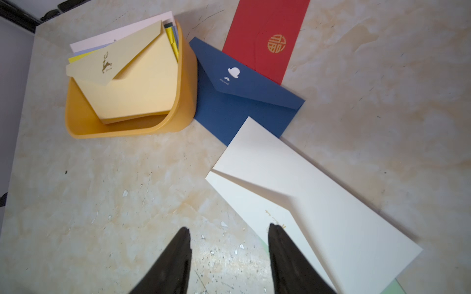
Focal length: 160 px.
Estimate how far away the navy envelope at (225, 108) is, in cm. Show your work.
Physical span ≈ 10.9 cm
Endpoints: (211, 132), (249, 68)
Span in the image = sqrt((249 - 211)^2 + (132 - 68)^2) = 74 px
Distance from the camera = focal length * physical span / span in the image = 160 * 10.9 / 74 = 23.6 cm
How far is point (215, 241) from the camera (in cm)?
24.2
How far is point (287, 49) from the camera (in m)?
0.240
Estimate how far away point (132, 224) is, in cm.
29.6
